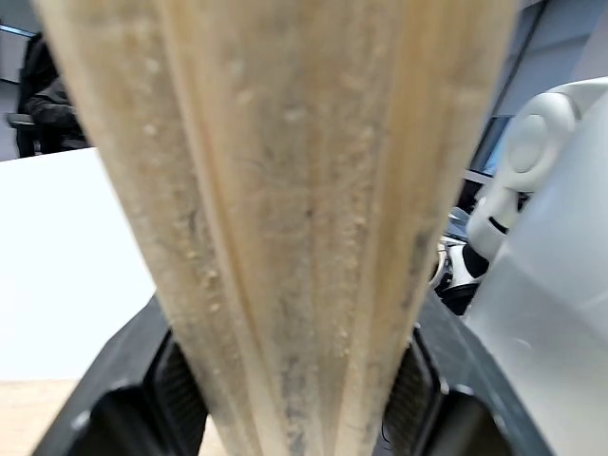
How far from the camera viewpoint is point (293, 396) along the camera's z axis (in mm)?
64

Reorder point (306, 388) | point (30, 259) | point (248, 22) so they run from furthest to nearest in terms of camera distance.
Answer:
point (30, 259) → point (306, 388) → point (248, 22)

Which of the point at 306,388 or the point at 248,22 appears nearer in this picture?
the point at 248,22

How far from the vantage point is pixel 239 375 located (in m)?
0.06

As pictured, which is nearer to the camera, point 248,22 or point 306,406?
point 248,22

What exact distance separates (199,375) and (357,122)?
0.196ft

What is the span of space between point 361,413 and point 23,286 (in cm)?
39.2

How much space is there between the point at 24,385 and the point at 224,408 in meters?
0.23

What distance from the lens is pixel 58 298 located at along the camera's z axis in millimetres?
304

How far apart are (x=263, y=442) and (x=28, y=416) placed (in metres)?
0.21

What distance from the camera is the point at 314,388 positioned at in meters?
0.06

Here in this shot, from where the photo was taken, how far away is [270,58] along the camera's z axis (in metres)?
0.04

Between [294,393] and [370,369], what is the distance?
1.7 centimetres

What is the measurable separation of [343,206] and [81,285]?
1.269 ft

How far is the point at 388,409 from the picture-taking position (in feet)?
0.23

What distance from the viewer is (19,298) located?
289mm

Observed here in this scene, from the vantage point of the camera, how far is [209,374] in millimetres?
62

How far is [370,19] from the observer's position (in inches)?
1.64

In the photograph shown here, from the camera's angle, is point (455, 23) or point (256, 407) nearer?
point (455, 23)

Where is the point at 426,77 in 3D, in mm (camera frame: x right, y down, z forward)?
(19, -26, 45)

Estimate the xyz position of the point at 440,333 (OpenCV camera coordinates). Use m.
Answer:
(0.029, 0.019, 0.061)

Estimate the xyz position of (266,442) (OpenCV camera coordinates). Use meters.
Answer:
(-0.009, 0.049, 0.071)

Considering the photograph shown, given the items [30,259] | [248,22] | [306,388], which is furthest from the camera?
[30,259]
